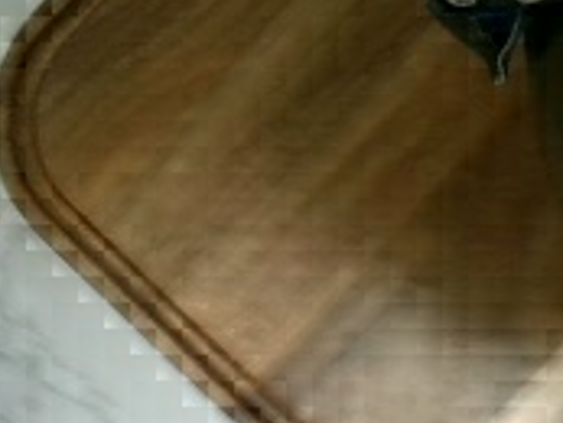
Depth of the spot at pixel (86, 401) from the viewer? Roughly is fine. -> It's about 37 cm away.
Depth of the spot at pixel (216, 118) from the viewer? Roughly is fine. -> It's about 36 cm away.
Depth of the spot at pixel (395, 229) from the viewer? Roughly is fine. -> It's about 36 cm away.
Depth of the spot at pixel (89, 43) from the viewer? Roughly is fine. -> It's about 36 cm away.
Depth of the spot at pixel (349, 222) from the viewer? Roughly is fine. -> It's about 36 cm away.
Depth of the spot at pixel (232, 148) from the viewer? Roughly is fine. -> It's about 36 cm away.
